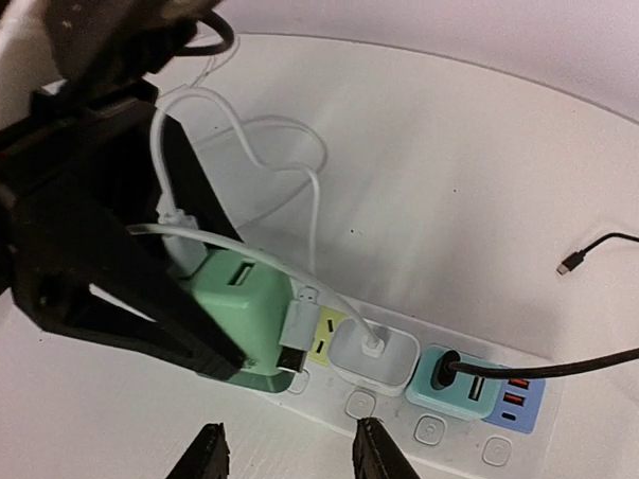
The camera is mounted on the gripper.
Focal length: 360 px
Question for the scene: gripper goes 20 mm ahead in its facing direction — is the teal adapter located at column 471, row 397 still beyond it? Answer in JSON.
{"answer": true}

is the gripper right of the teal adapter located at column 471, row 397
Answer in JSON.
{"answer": false}

